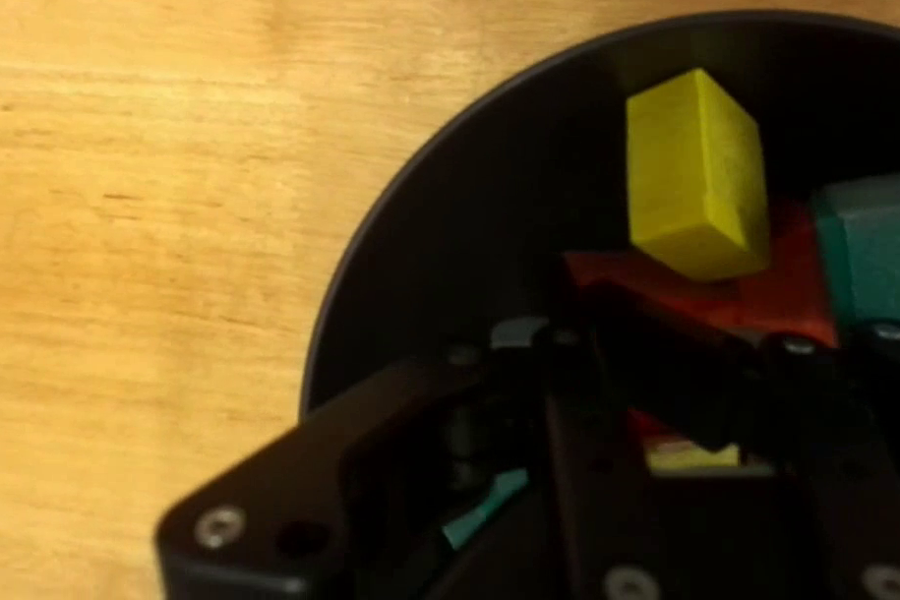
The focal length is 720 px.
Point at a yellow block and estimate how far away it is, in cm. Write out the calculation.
Pixel: (692, 149)
Edges: (688, 72), (702, 280)
Span in the image = √((702 - 688)² + (280 - 72)²) = 208 px
Actual span ≈ 4.2 cm
Distance from the camera = focal length × actual span / span in the image = 720 × 4.2 / 208 = 14.5 cm
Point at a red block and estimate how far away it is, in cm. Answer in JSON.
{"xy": [775, 301], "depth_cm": 14.2}
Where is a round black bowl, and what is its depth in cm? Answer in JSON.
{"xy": [871, 99], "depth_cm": 14.4}
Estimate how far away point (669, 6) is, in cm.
19.6
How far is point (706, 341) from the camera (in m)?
0.126
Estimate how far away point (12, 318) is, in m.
0.234
